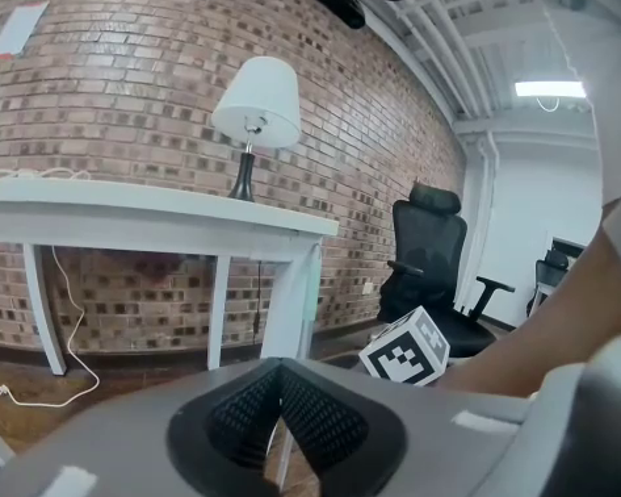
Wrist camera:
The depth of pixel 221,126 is 418 millimetres.
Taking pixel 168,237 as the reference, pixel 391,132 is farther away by 1155 millimetres.
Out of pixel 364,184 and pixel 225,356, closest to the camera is pixel 225,356.
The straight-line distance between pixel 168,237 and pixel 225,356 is 917 millimetres.
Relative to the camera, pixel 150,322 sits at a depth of 632 millimetres.
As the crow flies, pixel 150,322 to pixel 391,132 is 1881 millimetres.
